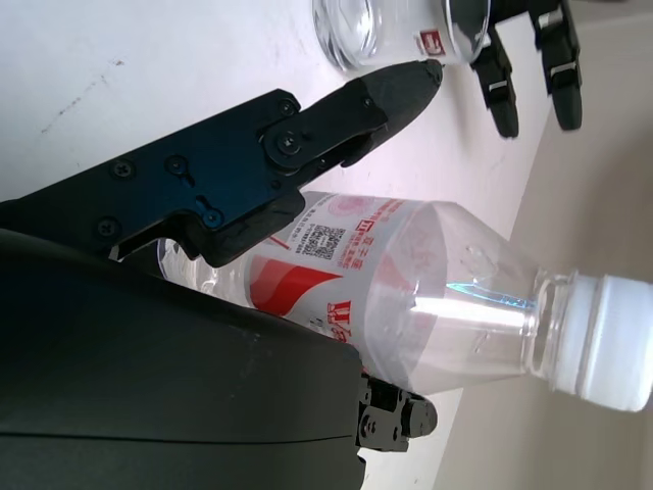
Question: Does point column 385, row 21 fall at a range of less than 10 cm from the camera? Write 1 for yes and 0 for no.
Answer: 0

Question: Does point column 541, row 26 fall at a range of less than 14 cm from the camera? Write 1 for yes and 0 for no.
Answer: 0

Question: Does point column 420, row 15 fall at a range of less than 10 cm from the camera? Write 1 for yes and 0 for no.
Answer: 0

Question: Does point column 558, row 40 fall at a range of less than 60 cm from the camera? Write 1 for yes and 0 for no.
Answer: 1

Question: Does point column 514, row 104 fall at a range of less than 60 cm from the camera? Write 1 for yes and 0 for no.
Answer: 1

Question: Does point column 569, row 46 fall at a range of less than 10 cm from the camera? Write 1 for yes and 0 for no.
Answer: 0

